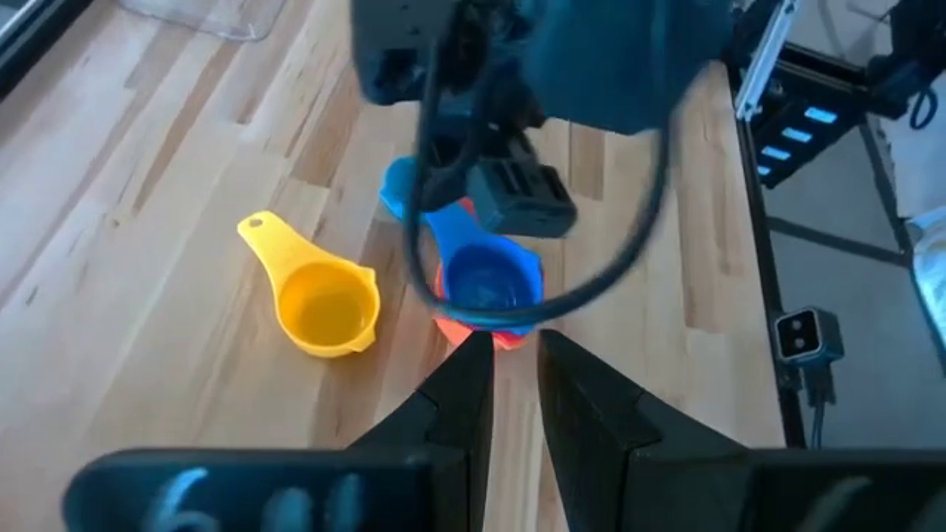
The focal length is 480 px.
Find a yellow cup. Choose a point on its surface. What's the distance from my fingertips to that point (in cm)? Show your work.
Where the fingertips would meet: pixel (520, 354), depth ≈ 11.0 cm
Yellow cup: pixel (327, 296), depth ≈ 38.3 cm
Ahead = object depth − fingertip depth = 38.3 − 11.0 = 27.3 cm
Right of the fingertips ≈ -12.9 cm
Down from the fingertips ≈ 0.2 cm
Straight-line distance = √(ahead² + right² + down²) = √(27.3² + (-12.9)² + 0.2²) = 30.2 cm
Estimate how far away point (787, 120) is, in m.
0.74
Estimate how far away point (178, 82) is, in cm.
44.7
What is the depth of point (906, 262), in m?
1.98
